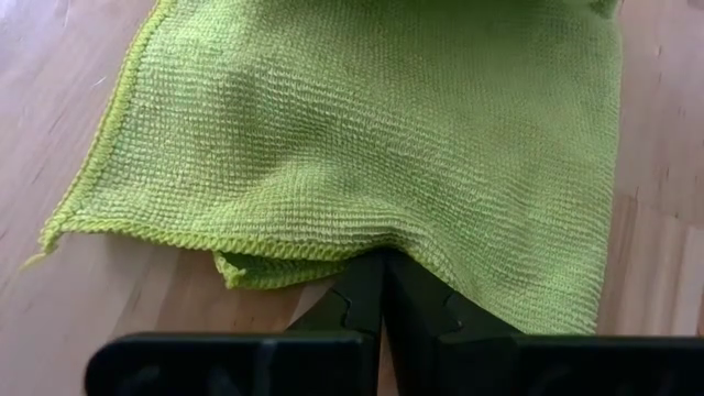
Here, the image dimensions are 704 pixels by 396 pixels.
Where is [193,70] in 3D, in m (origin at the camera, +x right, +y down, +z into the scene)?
(-0.043, -0.035, 0.094)

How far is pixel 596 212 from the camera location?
113 millimetres

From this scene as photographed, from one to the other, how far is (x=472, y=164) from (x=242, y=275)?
0.073 m

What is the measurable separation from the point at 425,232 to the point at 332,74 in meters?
0.051

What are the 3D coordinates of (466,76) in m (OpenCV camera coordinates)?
(0.037, -0.041, 0.118)

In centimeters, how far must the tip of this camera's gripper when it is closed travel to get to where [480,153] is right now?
4.4

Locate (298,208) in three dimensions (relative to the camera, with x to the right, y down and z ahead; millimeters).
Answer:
(-14, 2, 91)

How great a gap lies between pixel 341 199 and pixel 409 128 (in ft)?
0.099

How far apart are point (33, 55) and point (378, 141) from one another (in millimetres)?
103

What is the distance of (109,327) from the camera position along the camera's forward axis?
9.4 cm

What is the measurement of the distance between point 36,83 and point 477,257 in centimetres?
13.7

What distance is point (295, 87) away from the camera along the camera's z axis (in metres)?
0.096

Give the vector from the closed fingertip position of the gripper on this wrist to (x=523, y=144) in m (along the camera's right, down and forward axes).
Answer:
(0.045, -0.038, 0.006)

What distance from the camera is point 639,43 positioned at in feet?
0.444

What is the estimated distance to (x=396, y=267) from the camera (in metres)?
0.087

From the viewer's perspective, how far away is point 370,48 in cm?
10.8

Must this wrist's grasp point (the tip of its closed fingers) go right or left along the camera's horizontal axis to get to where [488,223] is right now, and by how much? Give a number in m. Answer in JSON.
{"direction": "right", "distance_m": 0.030}

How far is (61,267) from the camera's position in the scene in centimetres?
9.4

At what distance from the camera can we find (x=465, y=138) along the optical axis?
4.34 inches

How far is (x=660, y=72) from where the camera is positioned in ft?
0.441

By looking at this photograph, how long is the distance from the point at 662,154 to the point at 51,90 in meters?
0.202

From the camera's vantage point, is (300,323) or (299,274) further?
(299,274)

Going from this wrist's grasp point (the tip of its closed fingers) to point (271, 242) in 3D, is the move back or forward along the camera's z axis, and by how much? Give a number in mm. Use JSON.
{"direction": "back", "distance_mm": 21}
